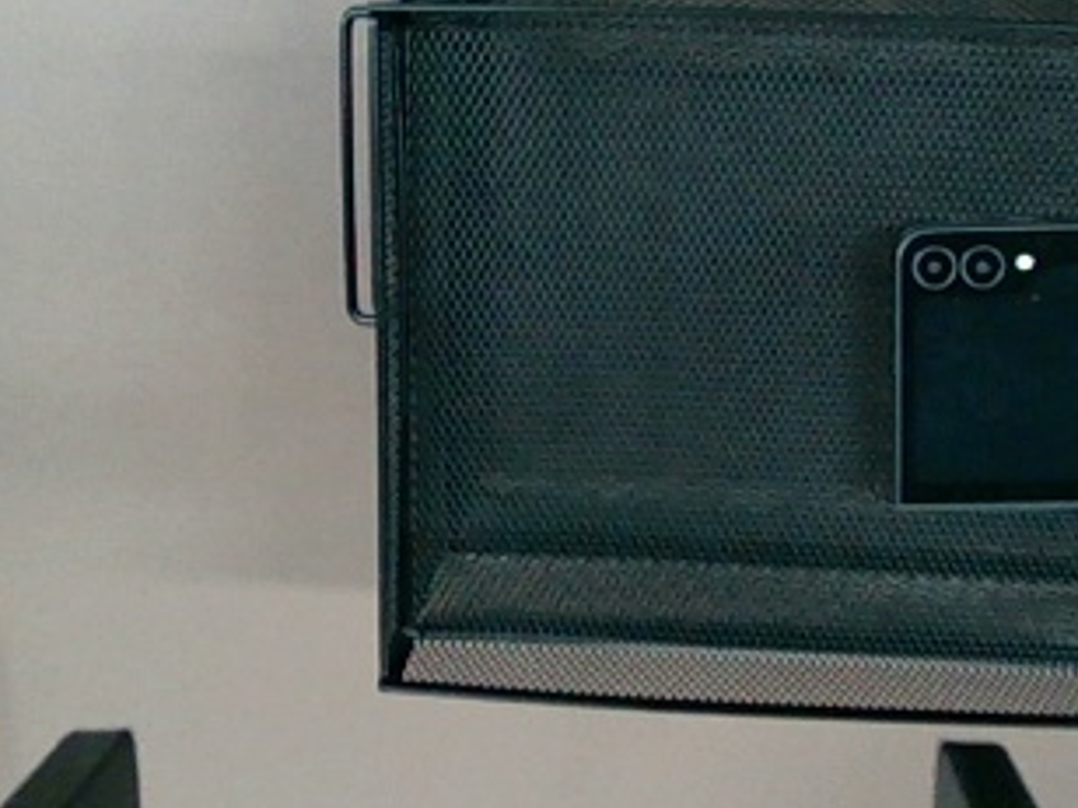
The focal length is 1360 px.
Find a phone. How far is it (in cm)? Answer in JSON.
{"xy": [1023, 320], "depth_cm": 37.6}
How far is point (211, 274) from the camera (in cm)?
53.3
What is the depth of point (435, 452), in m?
0.429
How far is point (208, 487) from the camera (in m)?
0.553
